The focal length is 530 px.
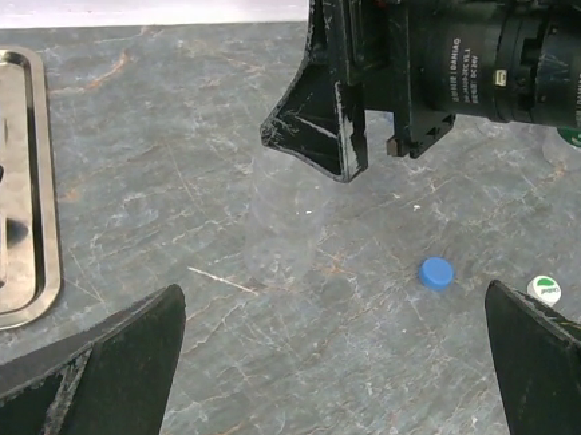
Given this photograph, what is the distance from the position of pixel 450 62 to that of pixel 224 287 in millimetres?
304

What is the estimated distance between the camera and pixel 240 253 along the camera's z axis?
0.501m

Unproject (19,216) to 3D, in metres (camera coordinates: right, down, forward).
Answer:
(-0.240, -0.001, 0.489)

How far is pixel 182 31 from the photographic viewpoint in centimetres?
69.7

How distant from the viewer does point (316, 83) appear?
0.271 meters

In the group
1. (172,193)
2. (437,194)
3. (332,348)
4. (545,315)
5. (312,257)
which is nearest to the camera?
(545,315)

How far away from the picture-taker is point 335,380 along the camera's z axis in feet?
1.431

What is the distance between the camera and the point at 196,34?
0.698 m

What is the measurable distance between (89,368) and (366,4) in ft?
0.645

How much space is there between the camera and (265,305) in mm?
471

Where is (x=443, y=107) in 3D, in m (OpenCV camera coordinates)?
(0.077, -0.055, 0.257)

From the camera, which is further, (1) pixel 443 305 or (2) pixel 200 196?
(2) pixel 200 196

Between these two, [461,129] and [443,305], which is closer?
[443,305]

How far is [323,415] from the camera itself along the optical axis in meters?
0.416

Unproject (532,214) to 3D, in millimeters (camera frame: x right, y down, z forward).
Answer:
(285, -3, 593)

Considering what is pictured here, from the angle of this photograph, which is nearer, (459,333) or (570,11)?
(570,11)

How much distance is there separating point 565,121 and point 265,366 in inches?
12.05

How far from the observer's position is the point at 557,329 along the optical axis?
0.103 m

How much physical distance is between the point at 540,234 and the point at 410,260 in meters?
0.173

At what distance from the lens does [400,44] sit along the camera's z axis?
23.9 cm

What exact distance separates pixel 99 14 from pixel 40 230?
33.1cm

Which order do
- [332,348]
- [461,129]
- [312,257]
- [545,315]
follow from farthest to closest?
[461,129] → [312,257] → [332,348] → [545,315]

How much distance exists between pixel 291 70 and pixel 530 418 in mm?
623
